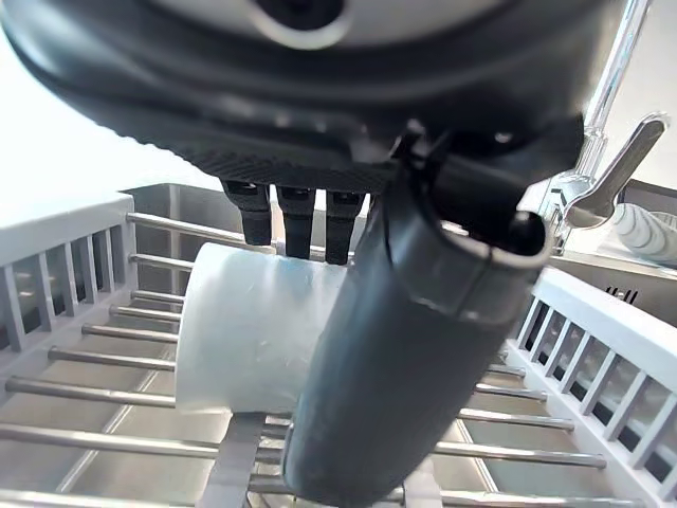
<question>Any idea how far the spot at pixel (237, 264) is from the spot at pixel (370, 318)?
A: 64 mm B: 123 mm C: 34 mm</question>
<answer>A</answer>
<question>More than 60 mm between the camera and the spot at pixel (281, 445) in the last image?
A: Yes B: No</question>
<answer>A</answer>
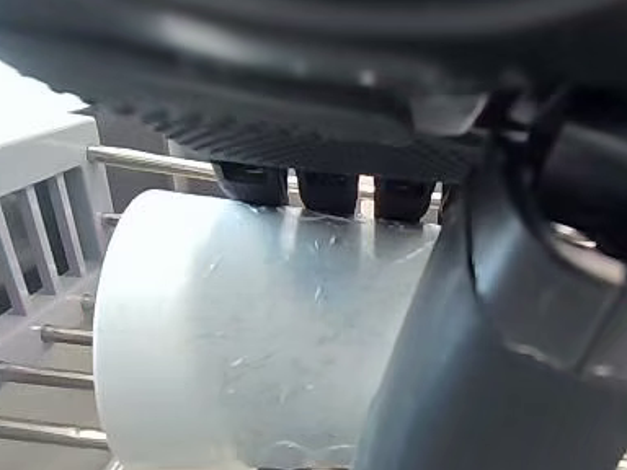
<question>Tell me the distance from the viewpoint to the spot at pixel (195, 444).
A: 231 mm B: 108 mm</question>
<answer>B</answer>
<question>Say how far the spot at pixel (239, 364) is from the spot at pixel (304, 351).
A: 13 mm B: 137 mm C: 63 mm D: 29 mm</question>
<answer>A</answer>
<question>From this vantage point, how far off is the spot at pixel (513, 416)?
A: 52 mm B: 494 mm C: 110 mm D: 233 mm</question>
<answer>A</answer>
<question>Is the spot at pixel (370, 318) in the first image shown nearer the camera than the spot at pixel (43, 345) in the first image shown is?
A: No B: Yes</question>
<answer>B</answer>
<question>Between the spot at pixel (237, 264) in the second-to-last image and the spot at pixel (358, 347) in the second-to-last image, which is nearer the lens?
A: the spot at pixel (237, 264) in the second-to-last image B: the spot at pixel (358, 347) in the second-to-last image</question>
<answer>B</answer>
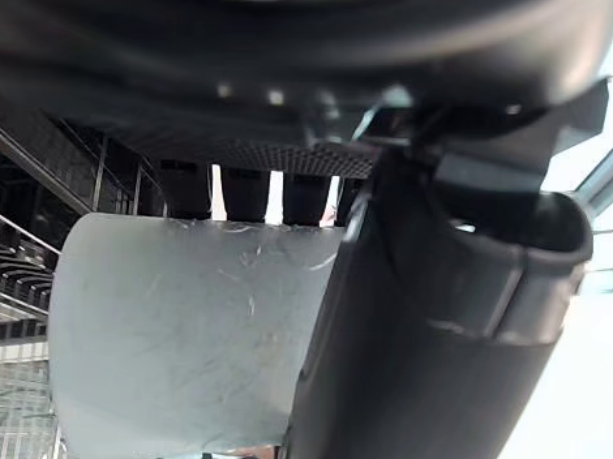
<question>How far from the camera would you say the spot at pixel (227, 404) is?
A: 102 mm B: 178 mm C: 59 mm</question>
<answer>A</answer>
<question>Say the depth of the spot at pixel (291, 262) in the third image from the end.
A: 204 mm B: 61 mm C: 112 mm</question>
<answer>C</answer>
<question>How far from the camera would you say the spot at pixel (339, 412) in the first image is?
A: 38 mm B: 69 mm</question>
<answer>B</answer>
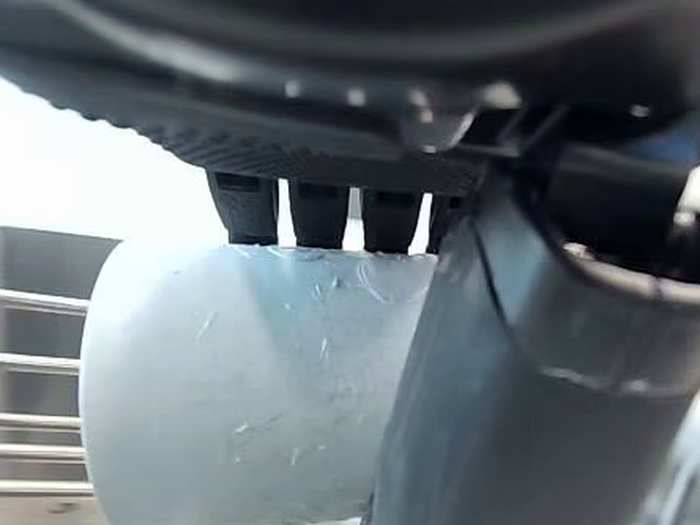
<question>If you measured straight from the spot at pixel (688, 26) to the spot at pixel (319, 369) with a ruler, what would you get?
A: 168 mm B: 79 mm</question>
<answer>B</answer>
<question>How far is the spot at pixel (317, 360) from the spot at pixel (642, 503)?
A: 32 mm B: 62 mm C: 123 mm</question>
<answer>B</answer>
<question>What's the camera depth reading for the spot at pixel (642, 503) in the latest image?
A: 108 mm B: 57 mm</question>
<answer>B</answer>
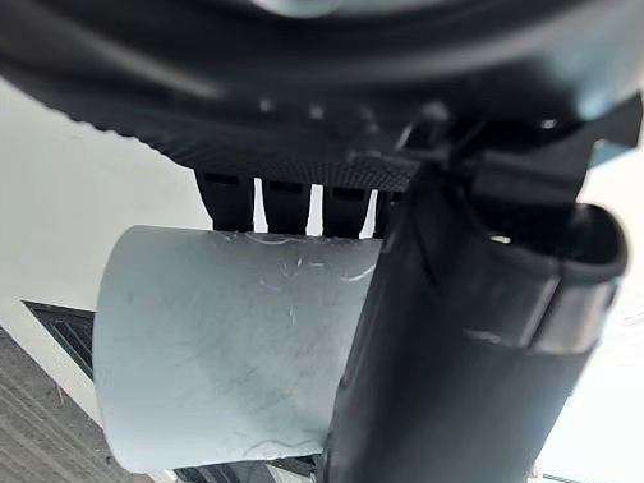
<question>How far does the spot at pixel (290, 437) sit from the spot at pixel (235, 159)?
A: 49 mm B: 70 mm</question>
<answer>B</answer>
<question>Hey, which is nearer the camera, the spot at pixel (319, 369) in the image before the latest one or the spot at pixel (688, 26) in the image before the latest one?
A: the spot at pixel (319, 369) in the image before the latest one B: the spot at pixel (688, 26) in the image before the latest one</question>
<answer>B</answer>
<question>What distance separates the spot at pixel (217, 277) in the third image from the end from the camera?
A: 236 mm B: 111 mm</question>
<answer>B</answer>
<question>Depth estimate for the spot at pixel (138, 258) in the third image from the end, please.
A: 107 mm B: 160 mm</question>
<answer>A</answer>
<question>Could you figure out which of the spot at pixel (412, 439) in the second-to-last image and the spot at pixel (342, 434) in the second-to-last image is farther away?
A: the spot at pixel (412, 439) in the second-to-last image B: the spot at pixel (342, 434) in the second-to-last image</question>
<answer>B</answer>
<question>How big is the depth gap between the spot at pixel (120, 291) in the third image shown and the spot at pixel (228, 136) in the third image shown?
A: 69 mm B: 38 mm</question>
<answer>B</answer>
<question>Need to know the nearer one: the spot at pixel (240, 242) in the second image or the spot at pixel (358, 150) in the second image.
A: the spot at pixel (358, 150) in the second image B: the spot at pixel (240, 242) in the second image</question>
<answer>A</answer>
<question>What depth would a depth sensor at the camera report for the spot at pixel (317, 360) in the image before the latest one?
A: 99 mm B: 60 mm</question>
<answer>A</answer>
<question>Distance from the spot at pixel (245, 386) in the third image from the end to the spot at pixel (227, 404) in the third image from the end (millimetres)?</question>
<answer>7 mm</answer>
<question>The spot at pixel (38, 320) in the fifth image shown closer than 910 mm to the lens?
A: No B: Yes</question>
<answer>B</answer>
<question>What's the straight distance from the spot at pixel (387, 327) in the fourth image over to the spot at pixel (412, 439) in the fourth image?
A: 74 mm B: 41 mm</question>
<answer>B</answer>
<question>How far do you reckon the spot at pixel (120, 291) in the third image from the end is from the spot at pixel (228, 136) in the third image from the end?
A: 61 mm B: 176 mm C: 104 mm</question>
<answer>A</answer>
